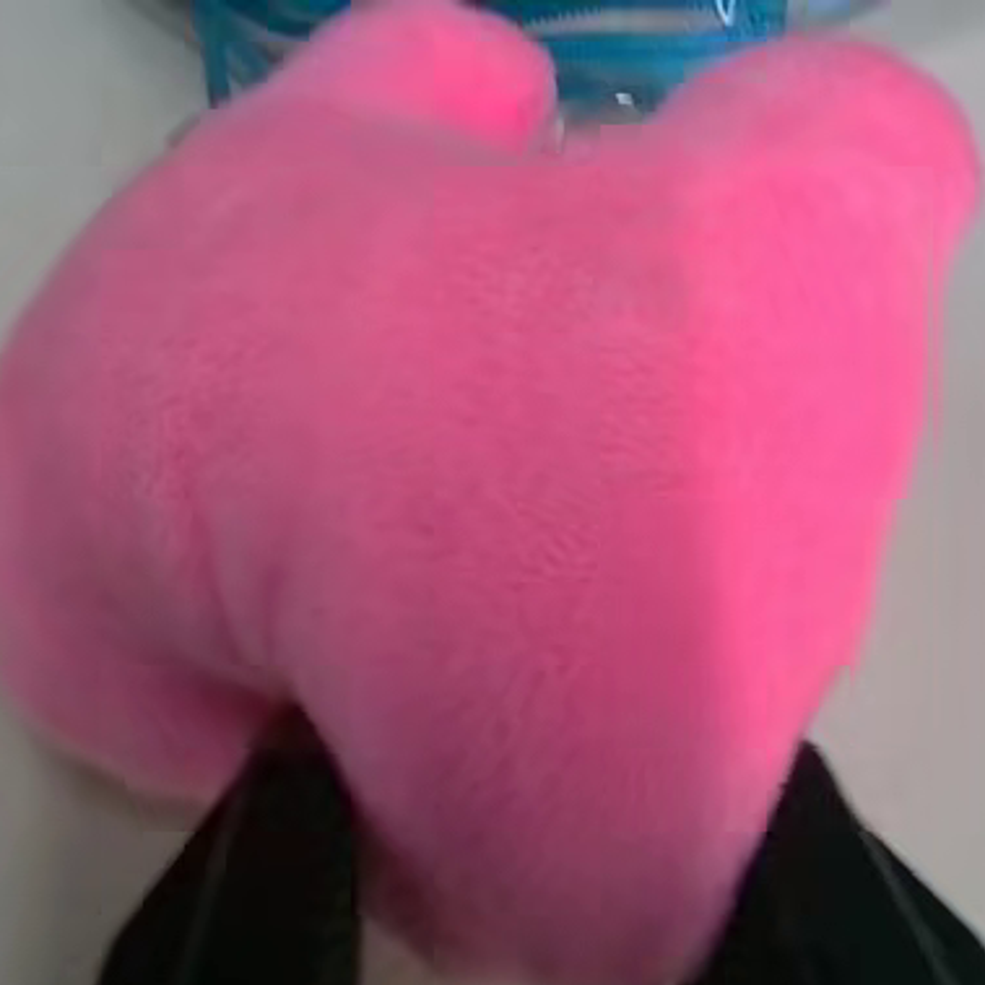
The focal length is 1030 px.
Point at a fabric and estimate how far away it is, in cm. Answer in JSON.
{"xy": [430, 422], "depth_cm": 6.4}
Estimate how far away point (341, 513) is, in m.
0.066
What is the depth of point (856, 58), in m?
0.089
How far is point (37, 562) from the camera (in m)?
0.089
